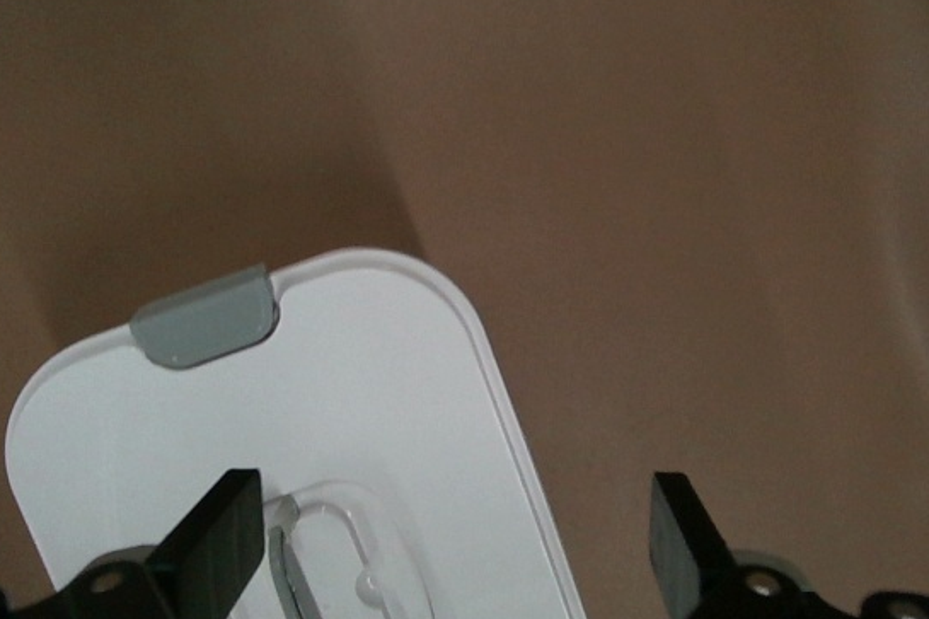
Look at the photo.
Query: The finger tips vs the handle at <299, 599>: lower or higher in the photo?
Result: In the photo, the finger tips appear higher than the handle at <299, 599>.
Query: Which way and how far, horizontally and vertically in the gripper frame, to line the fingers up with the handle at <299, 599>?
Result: It's 87 millimetres left and 118 millimetres down in the gripper's frame.
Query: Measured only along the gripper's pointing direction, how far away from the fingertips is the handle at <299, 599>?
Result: Still 147 millimetres.
